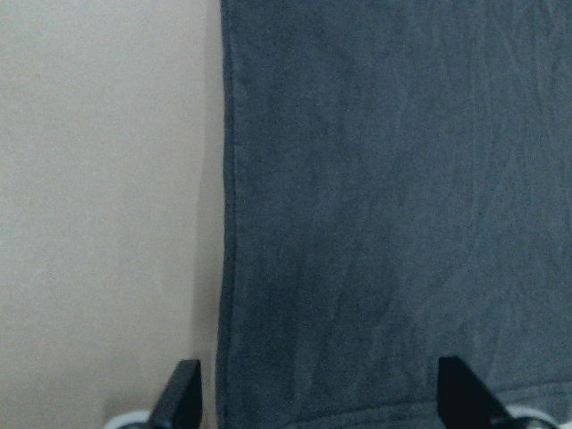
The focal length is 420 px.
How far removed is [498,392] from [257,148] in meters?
0.196

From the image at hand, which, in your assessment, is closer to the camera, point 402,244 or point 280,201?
point 280,201

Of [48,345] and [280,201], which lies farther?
[280,201]

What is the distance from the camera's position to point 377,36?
221 millimetres

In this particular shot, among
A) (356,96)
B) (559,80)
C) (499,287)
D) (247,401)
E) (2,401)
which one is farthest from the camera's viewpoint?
(559,80)

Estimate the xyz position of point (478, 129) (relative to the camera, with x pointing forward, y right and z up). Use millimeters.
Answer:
(247, 114, 52)

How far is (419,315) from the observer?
221 mm

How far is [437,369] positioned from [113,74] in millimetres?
214

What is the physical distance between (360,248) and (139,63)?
0.435ft

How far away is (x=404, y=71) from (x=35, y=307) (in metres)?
0.209

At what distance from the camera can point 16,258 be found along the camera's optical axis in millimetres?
155

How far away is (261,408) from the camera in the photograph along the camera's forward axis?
184mm

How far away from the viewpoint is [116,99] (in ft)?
0.562

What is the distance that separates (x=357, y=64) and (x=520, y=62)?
0.119 metres

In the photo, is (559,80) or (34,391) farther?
(559,80)

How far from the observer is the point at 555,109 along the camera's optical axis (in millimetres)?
266

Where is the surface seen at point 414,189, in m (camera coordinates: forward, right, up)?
(0.227, 0.070, 0.015)

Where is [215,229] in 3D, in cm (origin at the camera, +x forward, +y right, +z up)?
(18.4, -3.1, -0.6)

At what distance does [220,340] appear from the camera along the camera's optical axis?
0.593 feet

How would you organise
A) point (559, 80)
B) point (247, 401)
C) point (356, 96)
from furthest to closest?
point (559, 80), point (356, 96), point (247, 401)

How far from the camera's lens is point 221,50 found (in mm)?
188

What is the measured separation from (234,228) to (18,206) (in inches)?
3.31

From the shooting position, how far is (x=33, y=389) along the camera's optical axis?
6.12 inches
